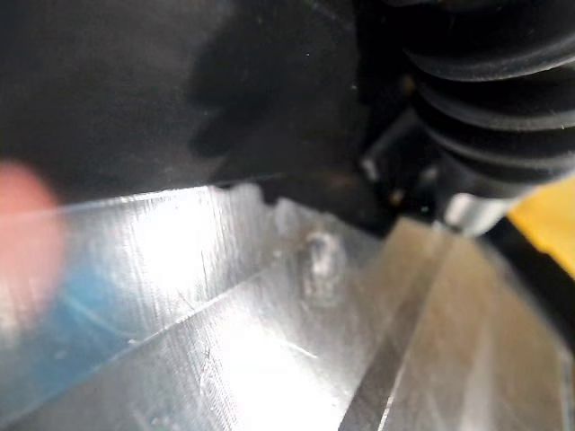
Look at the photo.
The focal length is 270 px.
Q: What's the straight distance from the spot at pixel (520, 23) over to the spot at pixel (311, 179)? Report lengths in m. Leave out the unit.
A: 0.053
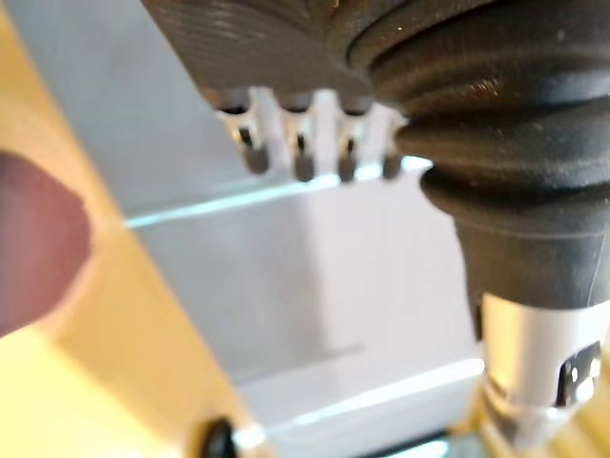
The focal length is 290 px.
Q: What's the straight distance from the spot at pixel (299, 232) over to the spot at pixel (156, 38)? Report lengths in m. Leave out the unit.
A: 0.513
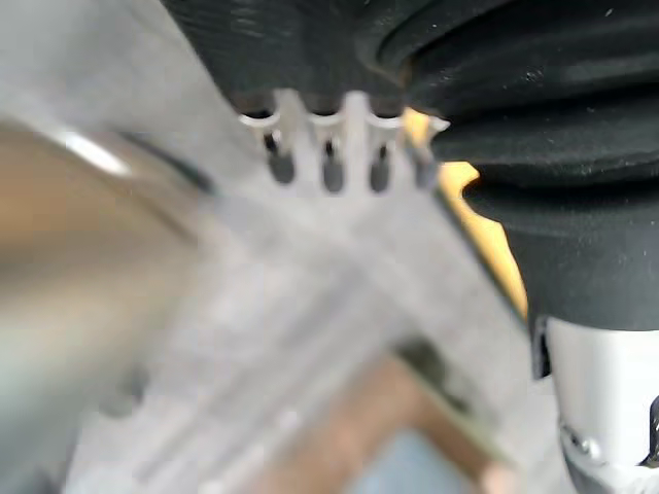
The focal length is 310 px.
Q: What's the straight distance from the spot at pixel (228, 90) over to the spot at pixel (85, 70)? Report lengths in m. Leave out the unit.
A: 0.524
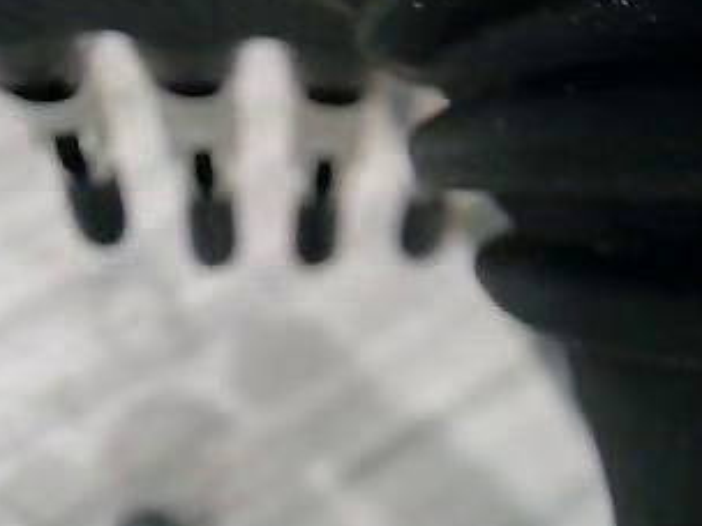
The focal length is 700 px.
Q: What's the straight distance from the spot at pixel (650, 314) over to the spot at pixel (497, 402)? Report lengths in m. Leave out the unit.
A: 0.547
